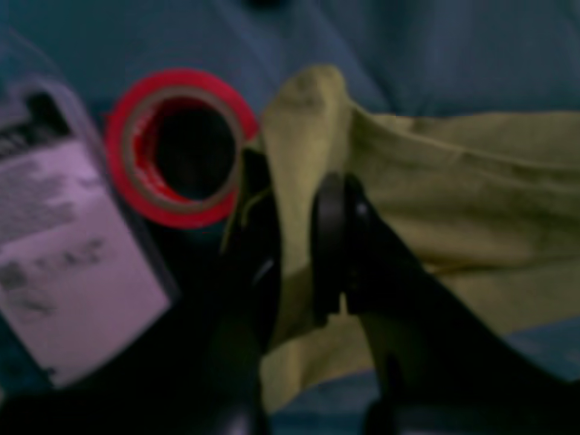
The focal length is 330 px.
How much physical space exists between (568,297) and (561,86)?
110 mm

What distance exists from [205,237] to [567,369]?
234 millimetres

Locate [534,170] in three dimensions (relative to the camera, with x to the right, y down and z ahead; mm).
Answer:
(115, -23, 143)

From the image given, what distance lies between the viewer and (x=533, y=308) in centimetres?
15.9

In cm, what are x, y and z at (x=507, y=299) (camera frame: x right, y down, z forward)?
(11.1, 4.2, 15.5)

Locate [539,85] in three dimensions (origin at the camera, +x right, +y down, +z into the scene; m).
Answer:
(0.115, -0.061, 0.139)

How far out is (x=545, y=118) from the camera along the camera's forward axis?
14.4 centimetres

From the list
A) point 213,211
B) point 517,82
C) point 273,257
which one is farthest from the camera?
point 517,82

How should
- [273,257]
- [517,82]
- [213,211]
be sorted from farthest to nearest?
[517,82]
[213,211]
[273,257]

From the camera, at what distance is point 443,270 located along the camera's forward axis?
0.148 m

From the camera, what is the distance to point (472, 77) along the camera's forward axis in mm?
135

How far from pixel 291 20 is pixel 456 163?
8.9 centimetres

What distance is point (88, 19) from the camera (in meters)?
0.108

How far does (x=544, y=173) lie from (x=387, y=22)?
102 millimetres

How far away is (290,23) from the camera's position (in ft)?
0.383

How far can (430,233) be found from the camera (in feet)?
0.466

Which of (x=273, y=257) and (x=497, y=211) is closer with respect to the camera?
(x=273, y=257)

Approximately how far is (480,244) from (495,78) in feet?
0.245

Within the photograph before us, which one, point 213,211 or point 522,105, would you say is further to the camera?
point 522,105

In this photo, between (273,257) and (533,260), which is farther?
(533,260)

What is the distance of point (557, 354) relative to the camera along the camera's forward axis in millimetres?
183

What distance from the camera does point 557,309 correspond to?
6.39 inches

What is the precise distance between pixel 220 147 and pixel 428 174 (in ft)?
0.284
